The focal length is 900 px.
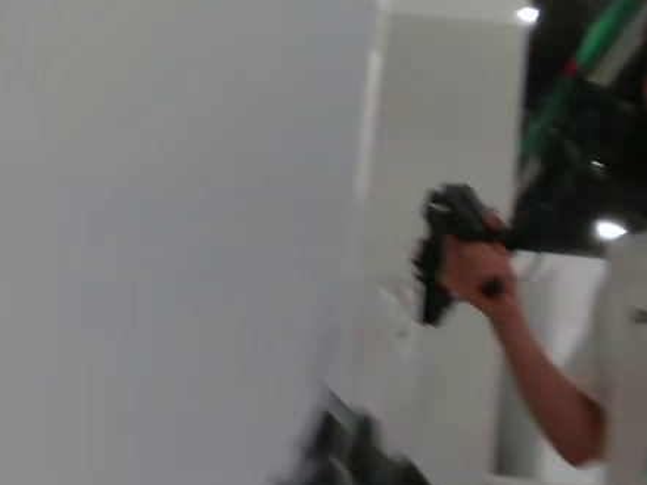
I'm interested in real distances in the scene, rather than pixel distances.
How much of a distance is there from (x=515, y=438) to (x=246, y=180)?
1947mm

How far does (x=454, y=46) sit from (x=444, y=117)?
171 mm

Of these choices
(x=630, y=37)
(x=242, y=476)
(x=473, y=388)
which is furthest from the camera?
(x=630, y=37)

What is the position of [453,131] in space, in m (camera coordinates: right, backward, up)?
(0.289, -2.005, 0.247)

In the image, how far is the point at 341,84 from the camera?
2.801 feet

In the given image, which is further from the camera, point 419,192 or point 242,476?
point 419,192

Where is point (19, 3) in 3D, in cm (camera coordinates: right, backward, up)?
(-29.2, -87.9, 23.0)

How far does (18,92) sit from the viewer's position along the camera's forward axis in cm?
85.7

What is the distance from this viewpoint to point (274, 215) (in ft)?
2.704

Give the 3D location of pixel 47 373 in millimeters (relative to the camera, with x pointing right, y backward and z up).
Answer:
(-242, -793, -116)

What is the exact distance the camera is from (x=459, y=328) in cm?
189.5

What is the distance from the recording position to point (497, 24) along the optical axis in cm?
206.2

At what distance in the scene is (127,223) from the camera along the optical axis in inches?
32.47

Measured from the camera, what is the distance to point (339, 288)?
80.9 cm

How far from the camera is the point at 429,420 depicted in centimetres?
185.3

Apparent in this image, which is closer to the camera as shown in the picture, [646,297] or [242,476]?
[242,476]

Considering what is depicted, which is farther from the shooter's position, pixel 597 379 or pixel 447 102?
pixel 447 102

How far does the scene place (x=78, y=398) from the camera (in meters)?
0.787

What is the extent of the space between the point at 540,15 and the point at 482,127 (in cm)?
426.7

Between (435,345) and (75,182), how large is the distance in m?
1.184

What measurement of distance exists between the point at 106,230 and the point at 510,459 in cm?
197.7

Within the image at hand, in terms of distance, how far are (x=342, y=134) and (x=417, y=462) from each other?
44.80 inches

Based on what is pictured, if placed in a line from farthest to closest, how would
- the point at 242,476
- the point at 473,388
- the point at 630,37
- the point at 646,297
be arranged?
the point at 630,37, the point at 473,388, the point at 646,297, the point at 242,476
